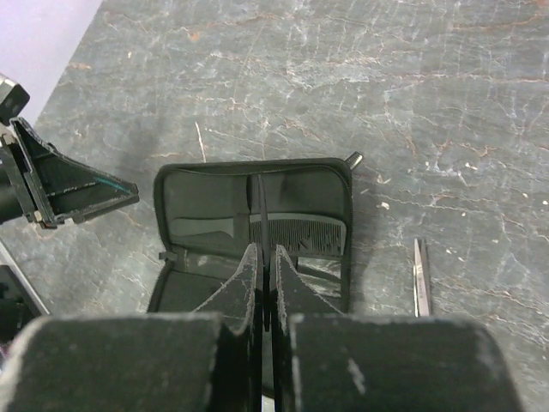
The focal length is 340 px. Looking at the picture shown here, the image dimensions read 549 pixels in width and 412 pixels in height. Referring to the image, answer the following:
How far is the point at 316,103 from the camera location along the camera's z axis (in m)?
0.356

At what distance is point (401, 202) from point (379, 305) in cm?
9.2

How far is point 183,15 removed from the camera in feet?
1.580

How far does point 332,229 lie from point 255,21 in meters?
0.293

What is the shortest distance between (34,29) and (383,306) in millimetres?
679

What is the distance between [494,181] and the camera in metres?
0.270

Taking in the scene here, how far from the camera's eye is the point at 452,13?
0.314 meters

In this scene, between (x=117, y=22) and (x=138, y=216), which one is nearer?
(x=138, y=216)

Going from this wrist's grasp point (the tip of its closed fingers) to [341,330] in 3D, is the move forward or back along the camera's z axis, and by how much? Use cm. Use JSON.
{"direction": "back", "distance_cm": 11.6}

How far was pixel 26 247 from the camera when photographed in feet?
1.731

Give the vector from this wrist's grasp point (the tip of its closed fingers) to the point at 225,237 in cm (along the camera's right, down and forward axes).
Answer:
(-4.7, 1.1, 19.9)

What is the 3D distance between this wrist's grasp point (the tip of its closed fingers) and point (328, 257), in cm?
15.7

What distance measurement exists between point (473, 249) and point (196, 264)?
268 millimetres

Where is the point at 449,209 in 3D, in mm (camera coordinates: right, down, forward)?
(148, 3, 281)

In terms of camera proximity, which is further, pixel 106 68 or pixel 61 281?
pixel 106 68

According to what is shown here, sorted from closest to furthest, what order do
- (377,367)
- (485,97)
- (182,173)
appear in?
1. (377,367)
2. (485,97)
3. (182,173)

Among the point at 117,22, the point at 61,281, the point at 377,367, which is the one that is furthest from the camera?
the point at 117,22

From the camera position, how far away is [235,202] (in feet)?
1.110

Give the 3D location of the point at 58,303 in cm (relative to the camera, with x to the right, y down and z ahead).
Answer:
(-30.1, 13.6, 46.6)

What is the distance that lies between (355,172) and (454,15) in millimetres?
173

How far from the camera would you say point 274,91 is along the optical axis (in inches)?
15.07

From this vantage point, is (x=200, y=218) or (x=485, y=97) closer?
(x=485, y=97)

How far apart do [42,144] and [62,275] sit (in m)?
0.244

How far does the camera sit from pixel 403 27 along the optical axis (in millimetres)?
332

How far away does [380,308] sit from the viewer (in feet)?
0.943

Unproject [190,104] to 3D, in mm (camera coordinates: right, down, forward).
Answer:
(-107, -133, 436)

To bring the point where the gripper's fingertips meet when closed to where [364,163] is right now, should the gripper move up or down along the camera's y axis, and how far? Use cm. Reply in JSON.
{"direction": "up", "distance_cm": 6.2}
